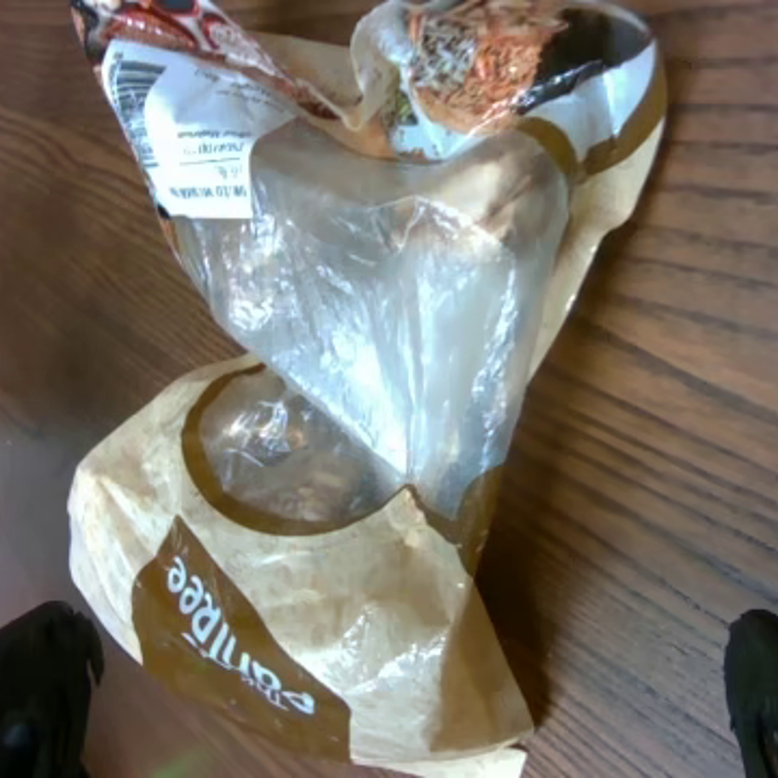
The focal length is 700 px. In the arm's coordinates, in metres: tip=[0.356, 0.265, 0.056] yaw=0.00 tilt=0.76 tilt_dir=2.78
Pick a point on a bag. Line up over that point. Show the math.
Bag: pixel (394, 176)
Spot straight below the gripper: (632, 517)
Error right in the picture: about -0.035 m
Error up in the picture: about 0.066 m
Picture right, in the arm's axes = (cos(yaw), sin(yaw)) = (cos(0.00), sin(0.00)) = (1.000, 0.000)
Picture up, in the arm's axes = (-sin(yaw), cos(yaw)) = (0.000, 1.000)
Move = error right * picture right + error up * picture up = -0.035 * (1.000, 0.000) + 0.066 * (0.000, 1.000) = (-0.035, 0.066) m
Target = tip + move = (0.356, 0.265) + (-0.035, 0.066) = (0.321, 0.331) m
Length of the move = sqrt((-0.035)^2 + 0.066^2) = 0.075 m
Lined up before moving (within 0.02 m)? 0.075 >= 0.02, so no
